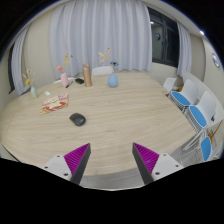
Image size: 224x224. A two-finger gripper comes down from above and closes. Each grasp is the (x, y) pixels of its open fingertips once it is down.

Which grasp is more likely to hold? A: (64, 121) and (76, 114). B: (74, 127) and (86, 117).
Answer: B

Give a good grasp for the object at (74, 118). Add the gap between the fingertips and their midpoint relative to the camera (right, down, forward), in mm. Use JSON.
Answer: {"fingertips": [[72, 125], [84, 116]], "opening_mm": 86, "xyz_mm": [-174, 48, 436]}

